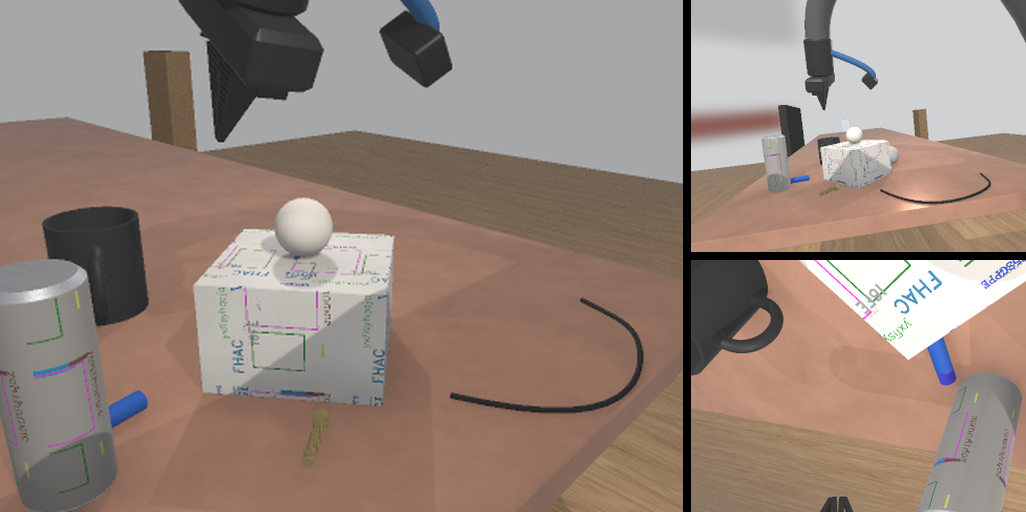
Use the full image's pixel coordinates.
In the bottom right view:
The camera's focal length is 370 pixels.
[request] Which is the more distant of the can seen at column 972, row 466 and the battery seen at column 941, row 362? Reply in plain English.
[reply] The battery, I'd say.
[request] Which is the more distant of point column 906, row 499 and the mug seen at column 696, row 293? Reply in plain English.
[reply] Point column 906, row 499, I'd say.
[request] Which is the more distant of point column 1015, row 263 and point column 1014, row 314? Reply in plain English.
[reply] Point column 1014, row 314, I'd say.
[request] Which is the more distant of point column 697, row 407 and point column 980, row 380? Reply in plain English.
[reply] Point column 697, row 407, I'd say.
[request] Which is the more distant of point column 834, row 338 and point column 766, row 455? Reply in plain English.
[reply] Point column 766, row 455, I'd say.
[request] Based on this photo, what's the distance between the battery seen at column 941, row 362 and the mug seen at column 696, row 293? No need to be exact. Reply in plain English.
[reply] Just about 19 centimetres.
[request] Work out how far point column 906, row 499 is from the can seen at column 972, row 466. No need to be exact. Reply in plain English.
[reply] Just about 207 centimetres.
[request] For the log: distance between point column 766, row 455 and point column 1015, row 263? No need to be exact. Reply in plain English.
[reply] Around 254 centimetres.
